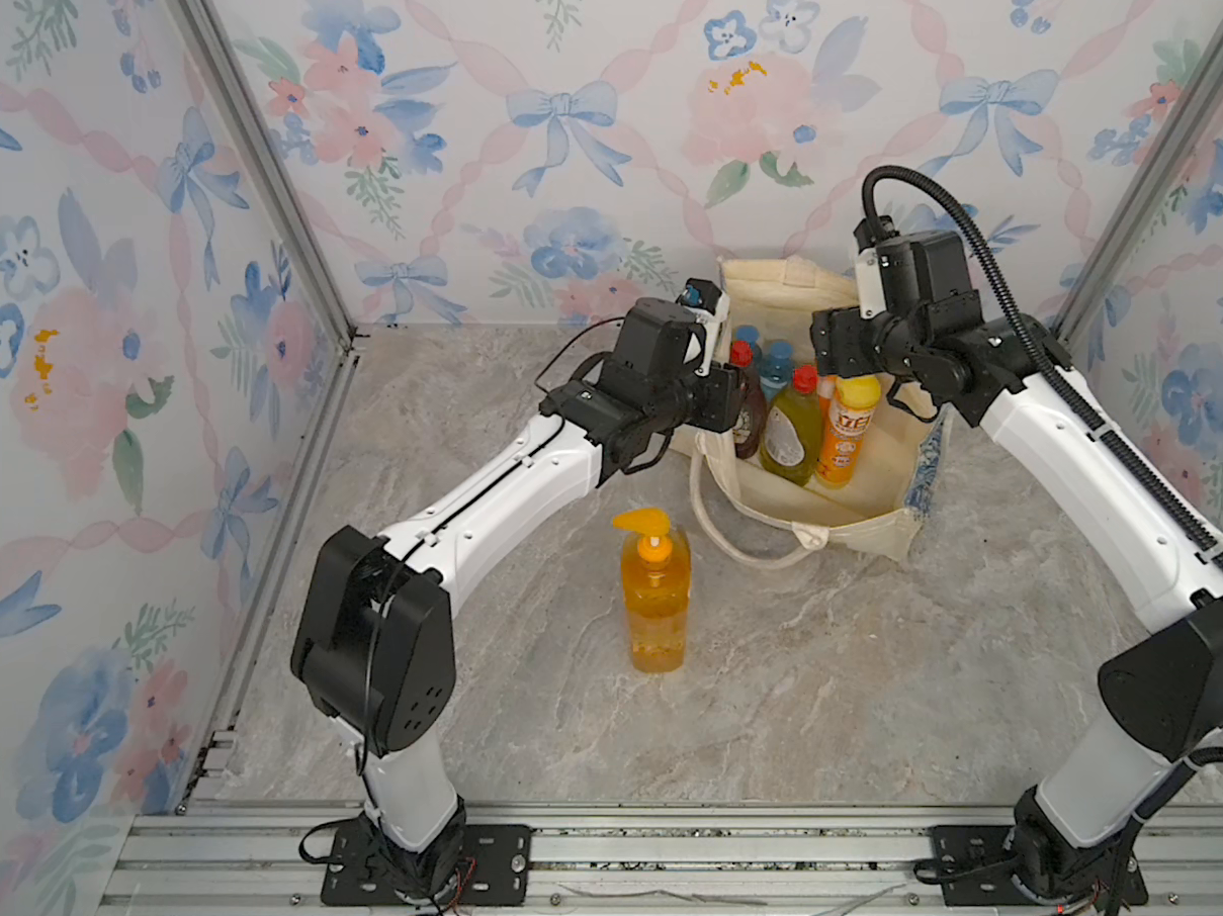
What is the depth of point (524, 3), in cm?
88.1
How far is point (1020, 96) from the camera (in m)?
0.97
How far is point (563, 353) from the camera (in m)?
0.73
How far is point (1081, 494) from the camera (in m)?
0.51
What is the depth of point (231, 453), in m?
0.96
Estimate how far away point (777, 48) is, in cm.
92.8
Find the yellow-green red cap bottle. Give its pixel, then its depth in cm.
(792, 434), 96.3 cm
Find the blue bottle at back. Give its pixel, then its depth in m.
(774, 369), 1.007 m
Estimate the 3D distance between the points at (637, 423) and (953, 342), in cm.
25.4
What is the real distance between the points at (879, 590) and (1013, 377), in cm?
48.6
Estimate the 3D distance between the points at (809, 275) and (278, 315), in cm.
74.4
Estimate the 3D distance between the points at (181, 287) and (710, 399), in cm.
61.9
